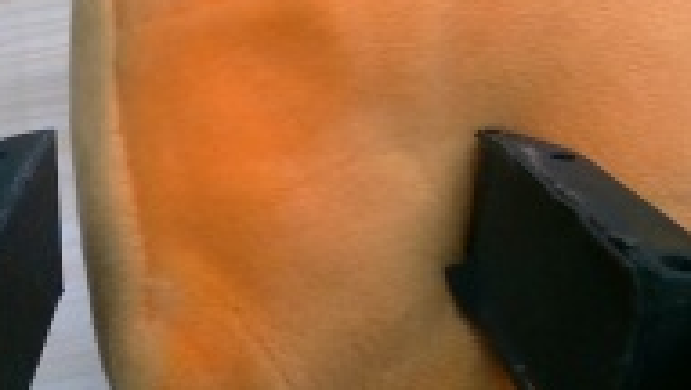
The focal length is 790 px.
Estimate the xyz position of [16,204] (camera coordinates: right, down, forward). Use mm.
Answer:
(-36, 1, 82)

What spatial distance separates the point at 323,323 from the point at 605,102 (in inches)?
1.65

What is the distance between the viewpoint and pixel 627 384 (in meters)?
0.08

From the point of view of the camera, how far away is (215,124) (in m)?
0.09

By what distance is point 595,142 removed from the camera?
99 millimetres

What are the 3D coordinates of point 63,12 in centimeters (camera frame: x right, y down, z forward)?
(-8.9, -5.8, 23.5)

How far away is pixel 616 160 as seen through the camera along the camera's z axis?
99 mm

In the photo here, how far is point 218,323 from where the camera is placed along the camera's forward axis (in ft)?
0.30

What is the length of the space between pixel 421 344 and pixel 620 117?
0.04m

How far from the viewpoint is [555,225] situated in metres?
0.09

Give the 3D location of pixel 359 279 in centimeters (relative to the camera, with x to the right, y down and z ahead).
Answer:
(0.1, 1.0, 9.5)

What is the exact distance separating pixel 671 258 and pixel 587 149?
25 millimetres

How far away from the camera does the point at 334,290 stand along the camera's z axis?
0.09 meters

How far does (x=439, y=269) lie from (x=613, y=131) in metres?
0.03

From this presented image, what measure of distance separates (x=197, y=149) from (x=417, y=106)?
2.7 cm

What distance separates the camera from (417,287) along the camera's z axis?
0.10m

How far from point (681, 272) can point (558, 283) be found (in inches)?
0.52

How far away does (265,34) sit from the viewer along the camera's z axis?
0.09m
